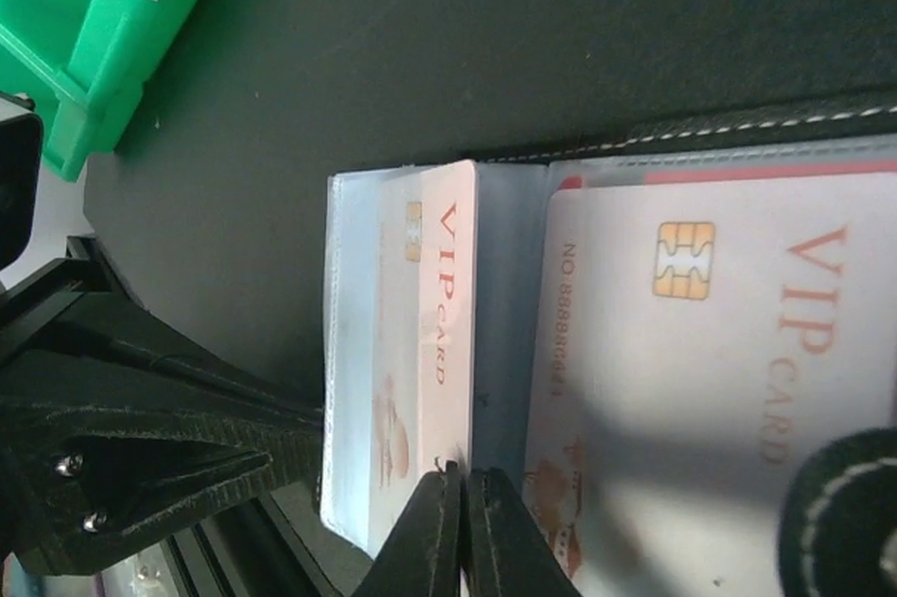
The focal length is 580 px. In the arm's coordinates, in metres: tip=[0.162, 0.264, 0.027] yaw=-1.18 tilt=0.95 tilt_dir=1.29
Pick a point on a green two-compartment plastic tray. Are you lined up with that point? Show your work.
Green two-compartment plastic tray: pixel (78, 43)
Spot straight below the gripper: (527, 485)
Offset right in the image ≈ -0.277 m
Offset up in the image ≈ 0.186 m
Image right, in the arm's axes = (cos(yaw), sin(yaw)) = (cos(-1.18), sin(-1.18)) = (0.381, -0.925)
Image up, in the arm's axes = (-sin(yaw), cos(yaw)) = (0.925, 0.381)
Move = offset right * image right + offset up * image up = -0.277 * (0.381, -0.925) + 0.186 * (0.925, 0.381) = (0.067, 0.327) m
Goal = tip + move = (0.162, 0.264) + (0.067, 0.327) = (0.229, 0.591) m
Length of the move = sqrt(0.067^2 + 0.327^2) = 0.334 m
Lined up (within 0.02 m)? 0.334 >= 0.02, so no
